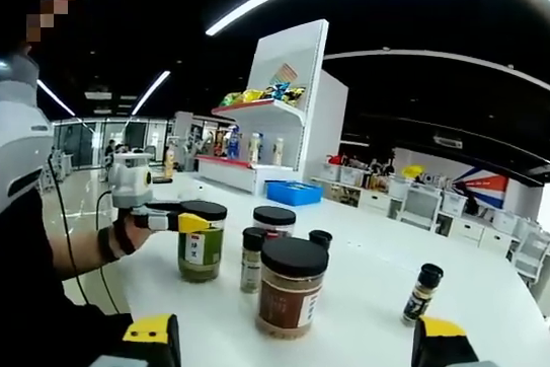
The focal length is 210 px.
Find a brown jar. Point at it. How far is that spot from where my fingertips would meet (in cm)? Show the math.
Where the fingertips would meet: at (315, 304), depth ≈ 12.8 cm
Brown jar: at (291, 288), depth ≈ 23.3 cm
Ahead = object depth - fingertip depth = 23.3 - 12.8 = 10.5 cm
Right of the fingertips ≈ -1.8 cm
Down from the fingertips ≈ 2.6 cm
Distance = √(ahead² + right² + down²) = √(10.5² + (-1.8)² + 2.6²) = 11.0 cm
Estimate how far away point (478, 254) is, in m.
0.708
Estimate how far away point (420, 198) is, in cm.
210.7
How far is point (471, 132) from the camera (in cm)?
334.8
